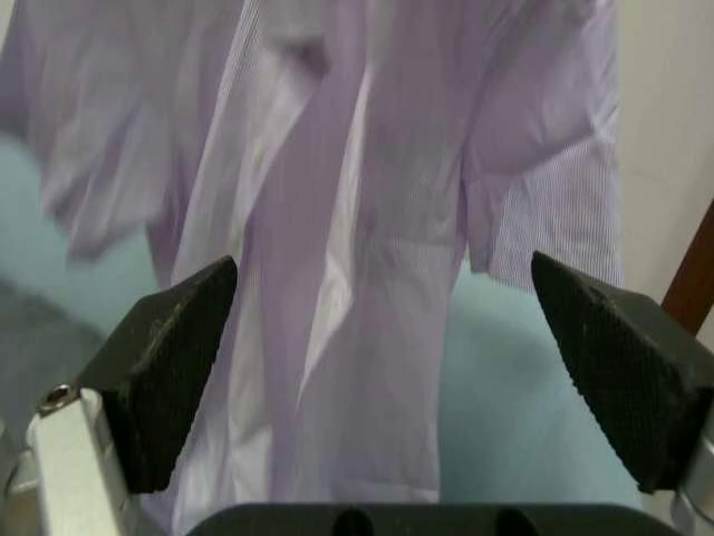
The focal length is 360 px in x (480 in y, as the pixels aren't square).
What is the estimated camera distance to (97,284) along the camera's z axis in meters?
0.455

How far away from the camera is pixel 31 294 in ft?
1.555

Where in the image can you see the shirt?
(368, 223)

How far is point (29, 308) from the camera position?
474 millimetres

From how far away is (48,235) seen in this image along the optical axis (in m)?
0.466

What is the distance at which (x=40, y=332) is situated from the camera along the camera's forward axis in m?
0.469

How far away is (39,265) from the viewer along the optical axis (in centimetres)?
46.9

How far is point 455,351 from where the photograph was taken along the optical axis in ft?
1.916

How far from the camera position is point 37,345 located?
1.533 feet
